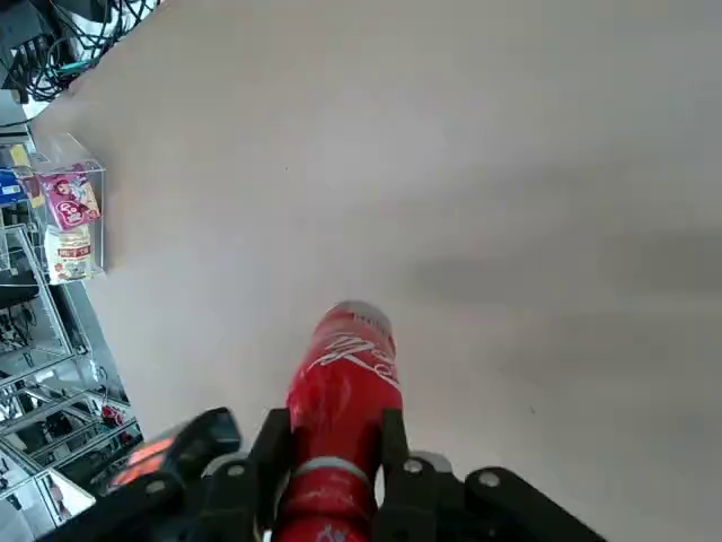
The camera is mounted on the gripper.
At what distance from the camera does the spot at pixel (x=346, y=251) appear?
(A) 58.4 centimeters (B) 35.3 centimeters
A
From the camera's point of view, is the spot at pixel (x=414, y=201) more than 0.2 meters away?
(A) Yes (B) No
A
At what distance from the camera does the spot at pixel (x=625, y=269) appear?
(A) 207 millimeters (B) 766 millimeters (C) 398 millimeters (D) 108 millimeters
C
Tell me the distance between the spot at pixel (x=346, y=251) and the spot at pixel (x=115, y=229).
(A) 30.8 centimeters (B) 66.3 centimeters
B
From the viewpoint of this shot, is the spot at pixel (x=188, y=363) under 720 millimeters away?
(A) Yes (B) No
B
